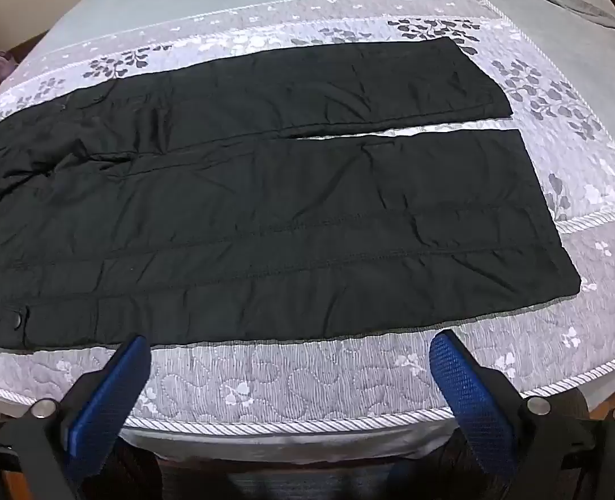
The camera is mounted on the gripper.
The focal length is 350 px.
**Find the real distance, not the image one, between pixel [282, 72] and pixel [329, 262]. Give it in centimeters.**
Close to 28.4 centimeters.

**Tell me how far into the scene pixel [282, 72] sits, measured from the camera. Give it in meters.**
It's about 0.422 meters away.

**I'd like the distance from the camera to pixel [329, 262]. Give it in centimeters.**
Estimated at 29.0 centimeters.

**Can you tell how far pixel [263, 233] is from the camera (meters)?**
Looks like 0.305 meters.

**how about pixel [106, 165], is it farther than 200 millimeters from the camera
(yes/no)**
yes

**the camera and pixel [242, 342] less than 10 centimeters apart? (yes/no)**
no

